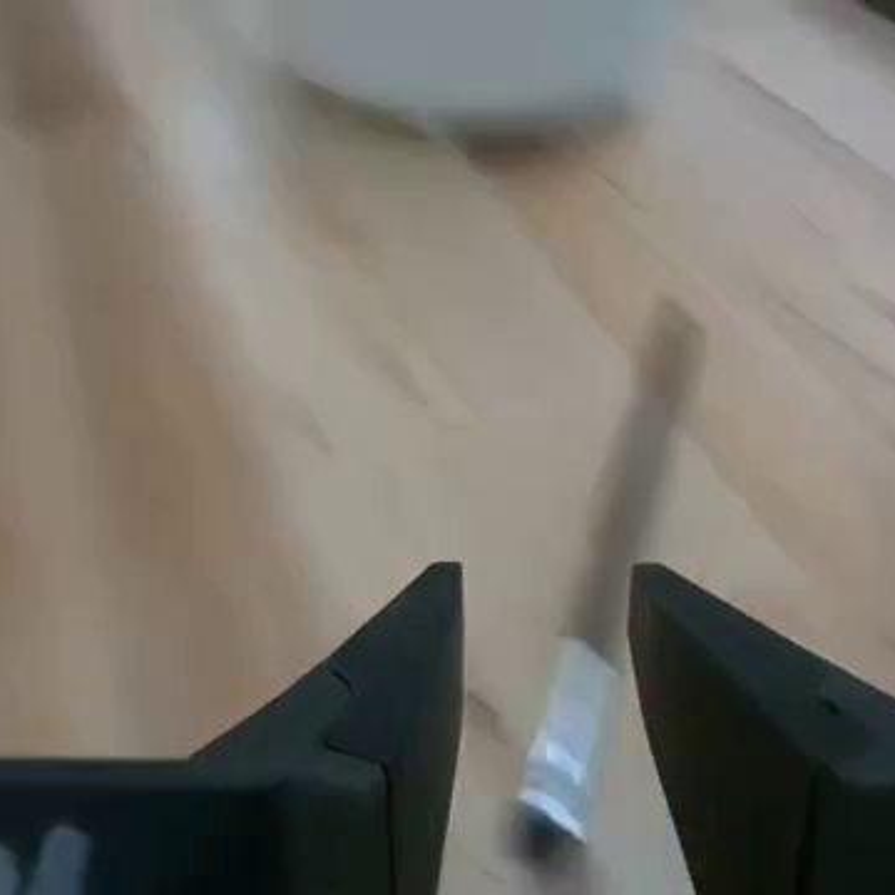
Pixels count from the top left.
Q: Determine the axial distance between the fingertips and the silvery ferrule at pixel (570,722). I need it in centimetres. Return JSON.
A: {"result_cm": 2.1}
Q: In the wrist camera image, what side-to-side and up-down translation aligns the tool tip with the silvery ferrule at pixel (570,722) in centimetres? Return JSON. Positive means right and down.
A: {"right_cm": 0.7, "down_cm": 4.0}
